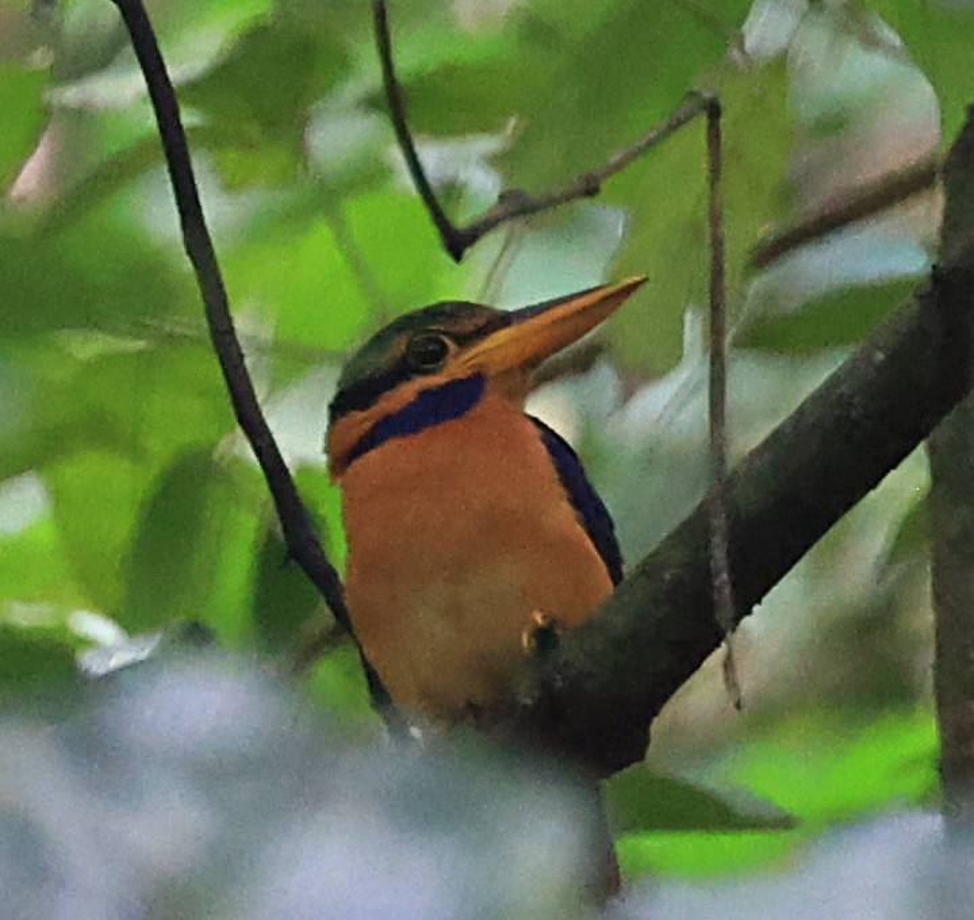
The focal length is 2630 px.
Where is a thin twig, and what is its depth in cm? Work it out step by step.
Location: (717, 402)
Endpoints: (712, 99), (733, 705)
Span in the image = √((733 − 712)² + (705 − 99)²) = 606 px
Actual span ≈ 14.0 cm
Depth = focal length × actual span / span in the image = 2630 × 14.0 / 606 = 60.8 cm
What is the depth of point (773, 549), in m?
0.60
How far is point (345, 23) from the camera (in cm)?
77.5
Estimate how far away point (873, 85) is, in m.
0.81
